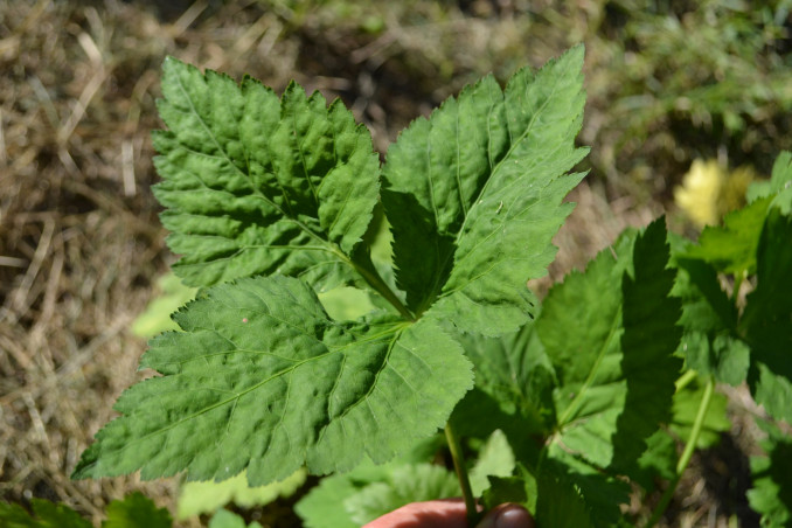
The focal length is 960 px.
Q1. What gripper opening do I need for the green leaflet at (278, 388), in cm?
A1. around 5.0 cm

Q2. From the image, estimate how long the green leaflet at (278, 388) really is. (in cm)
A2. around 10.1 cm

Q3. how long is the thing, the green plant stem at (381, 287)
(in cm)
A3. around 2.9 cm

